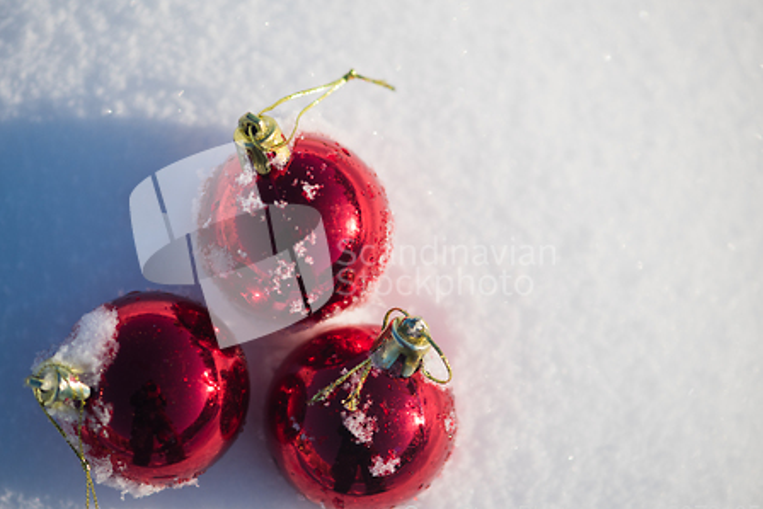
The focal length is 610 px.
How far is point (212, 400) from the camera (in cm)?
19.0
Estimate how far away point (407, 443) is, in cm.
19.1
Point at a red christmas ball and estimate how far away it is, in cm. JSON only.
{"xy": [154, 392], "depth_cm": 18.2}
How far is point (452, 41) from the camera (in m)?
0.257
